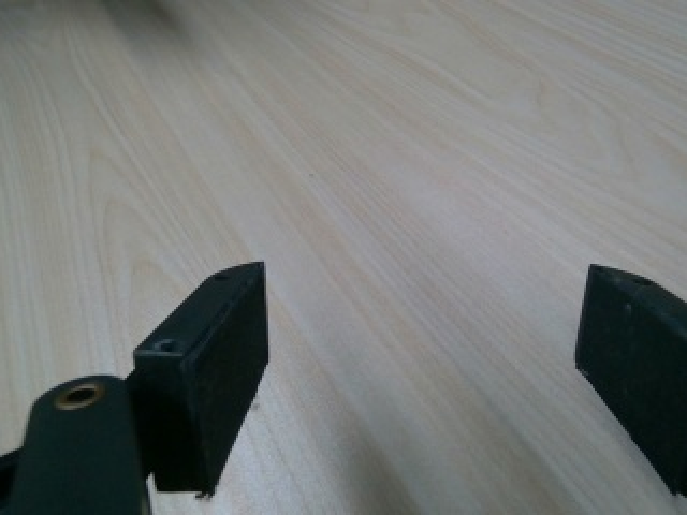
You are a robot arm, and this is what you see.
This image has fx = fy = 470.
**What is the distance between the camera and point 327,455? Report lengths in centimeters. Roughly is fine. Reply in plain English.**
13 cm or so.

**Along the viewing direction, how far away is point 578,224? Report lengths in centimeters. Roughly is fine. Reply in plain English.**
15 cm, roughly.

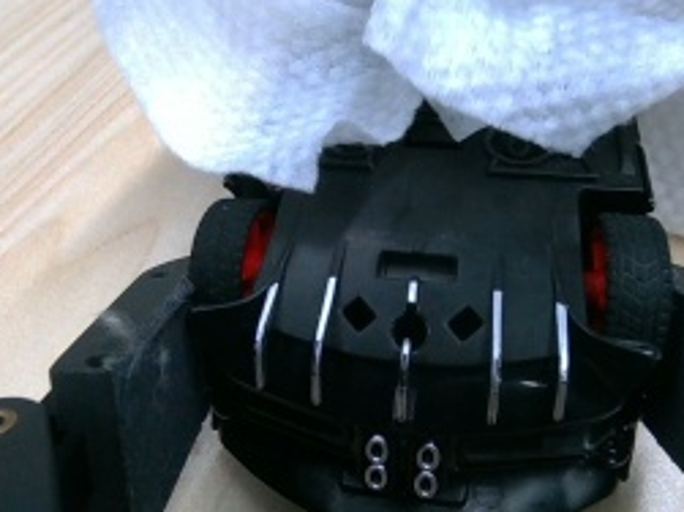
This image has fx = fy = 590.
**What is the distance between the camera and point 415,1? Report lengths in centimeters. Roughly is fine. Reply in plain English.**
8 cm or so.

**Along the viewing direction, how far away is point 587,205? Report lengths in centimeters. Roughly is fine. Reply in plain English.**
8 cm, roughly.

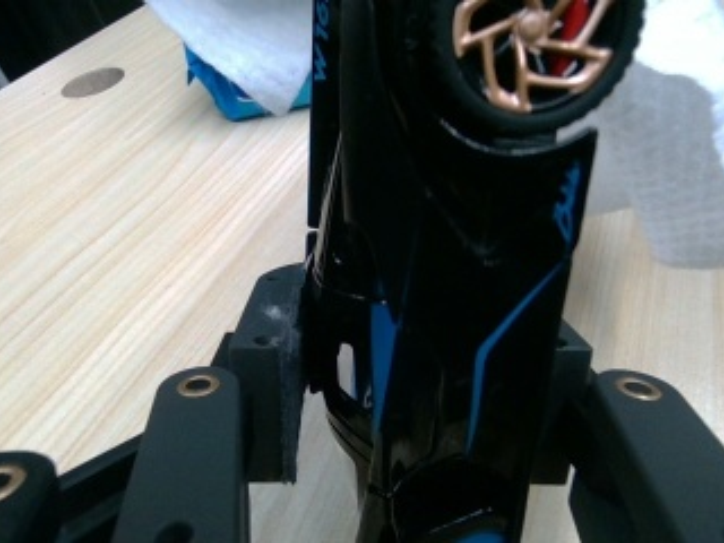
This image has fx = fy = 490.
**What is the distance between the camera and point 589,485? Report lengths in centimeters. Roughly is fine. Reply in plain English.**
7 cm or so.

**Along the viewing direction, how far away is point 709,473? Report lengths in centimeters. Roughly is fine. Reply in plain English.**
6 cm, roughly.

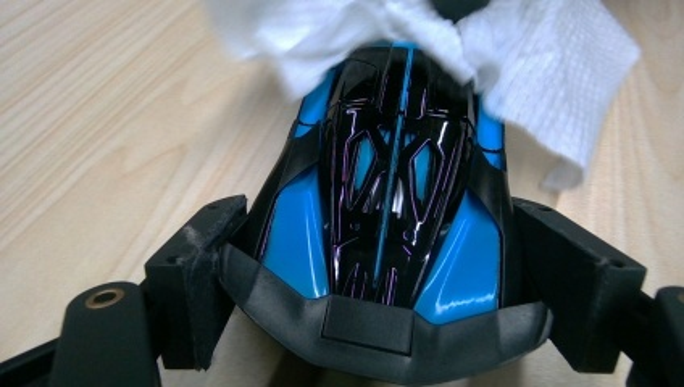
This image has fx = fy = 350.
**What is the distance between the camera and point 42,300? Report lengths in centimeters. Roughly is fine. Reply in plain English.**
11 cm or so.

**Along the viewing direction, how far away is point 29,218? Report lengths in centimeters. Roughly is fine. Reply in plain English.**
12 cm, roughly.

